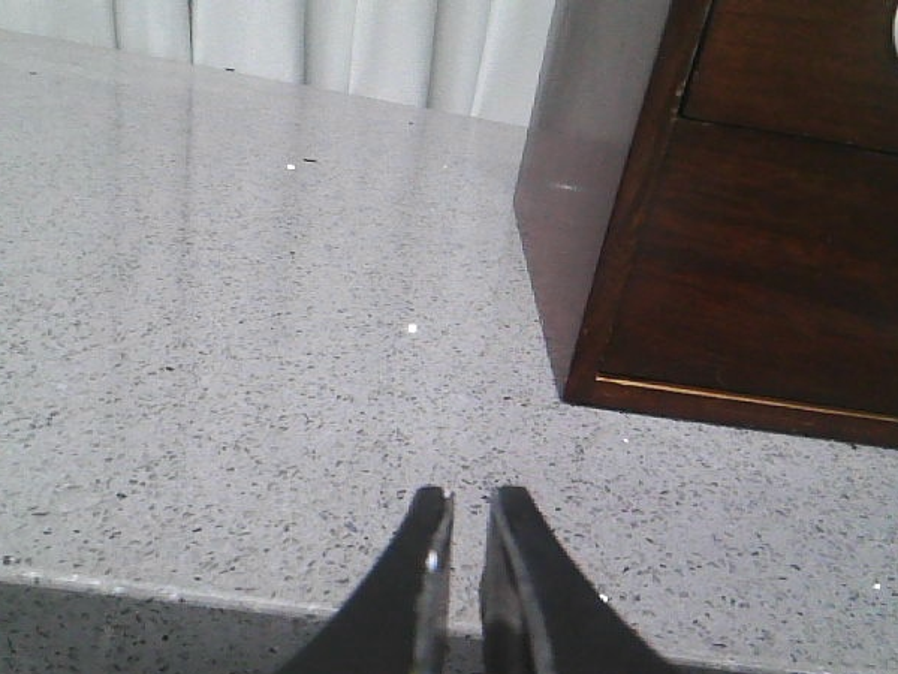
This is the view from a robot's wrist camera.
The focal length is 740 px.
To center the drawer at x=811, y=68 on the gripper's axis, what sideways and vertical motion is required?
Move the gripper 11.1 centimetres right and 6.6 centimetres up.
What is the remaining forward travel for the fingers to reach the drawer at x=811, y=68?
The drawer at x=811, y=68: 15.5 centimetres.
